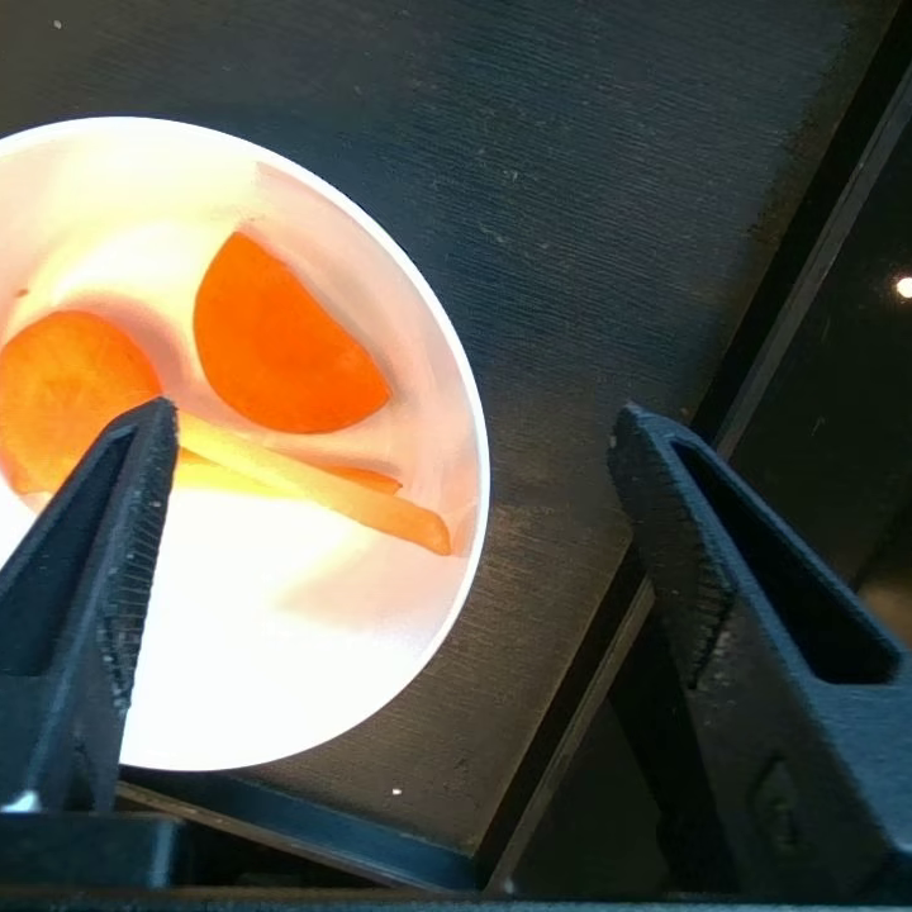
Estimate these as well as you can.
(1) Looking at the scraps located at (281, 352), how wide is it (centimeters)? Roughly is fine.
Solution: 3 centimeters
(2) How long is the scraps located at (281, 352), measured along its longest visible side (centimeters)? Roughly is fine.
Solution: 4 centimeters
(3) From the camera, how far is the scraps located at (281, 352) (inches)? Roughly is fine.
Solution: 7 inches
